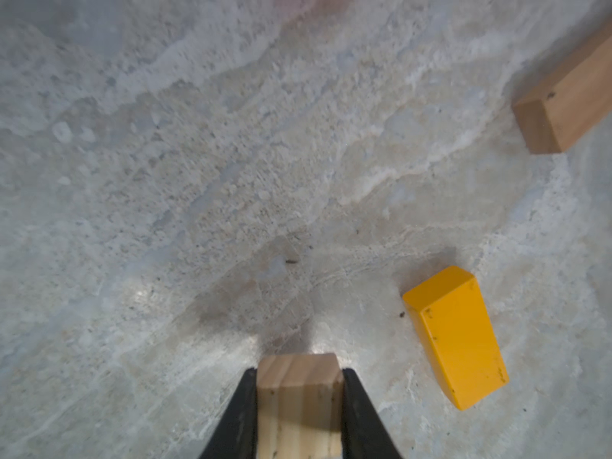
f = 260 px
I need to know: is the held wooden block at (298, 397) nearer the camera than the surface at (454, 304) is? Yep
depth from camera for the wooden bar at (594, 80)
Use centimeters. About 10.2 centimeters from the camera.
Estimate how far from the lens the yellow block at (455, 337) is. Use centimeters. The yellow block at (455, 337) sits about 11.4 centimeters away.
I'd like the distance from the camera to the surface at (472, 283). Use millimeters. 109 millimeters, roughly.
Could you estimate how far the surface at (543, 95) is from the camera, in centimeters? Depth: 10.0 centimeters.
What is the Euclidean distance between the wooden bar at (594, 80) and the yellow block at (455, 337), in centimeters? They're about 10.9 centimeters apart.
